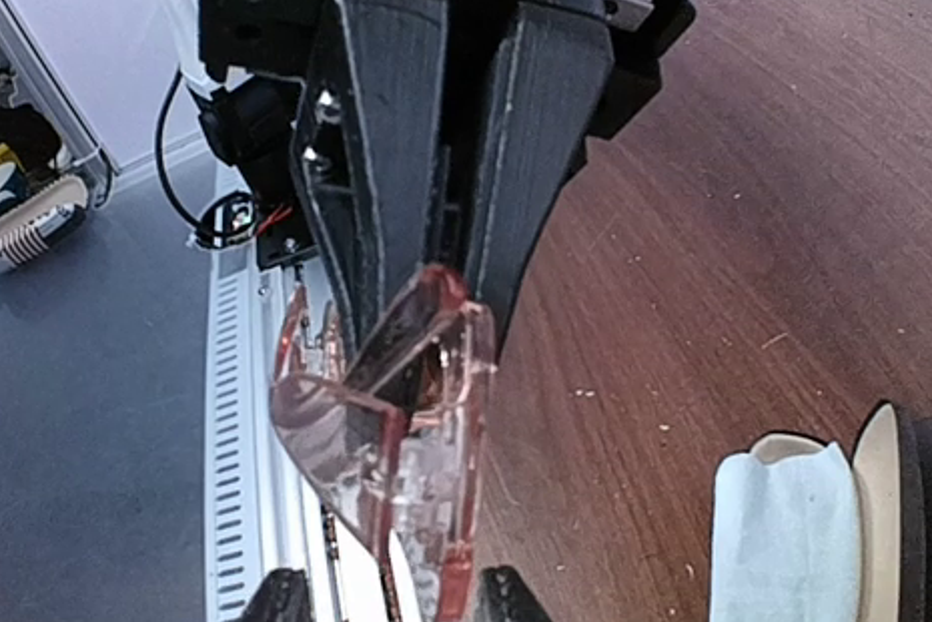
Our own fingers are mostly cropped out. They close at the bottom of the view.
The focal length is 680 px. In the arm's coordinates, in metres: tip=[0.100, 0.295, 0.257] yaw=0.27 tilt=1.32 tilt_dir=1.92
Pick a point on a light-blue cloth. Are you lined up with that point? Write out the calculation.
Light-blue cloth: at (786, 516)
Spot straight below the gripper: (391, 596)
Gap right in the picture ≈ 0.124 m
Gap up in the picture ≈ 0.083 m
Picture right, in the arm's axes = (cos(yaw), sin(yaw)) = (cos(0.27), sin(0.27)) = (0.964, 0.267)
Picture up, in the arm's axes = (-sin(yaw), cos(yaw)) = (-0.267, 0.964)
Move = gap right × picture right + gap up × picture up = 0.124 × (0.964, 0.267) + 0.083 × (-0.267, 0.964) = (0.097, 0.113) m
Goal = tip + move = (0.100, 0.295) + (0.097, 0.113) = (0.197, 0.408) m
Distance to move = √(0.097² + 0.113²) = 0.149 m
Lined up (within 0.02 m)? 0.149 ≥ 0.02, so no
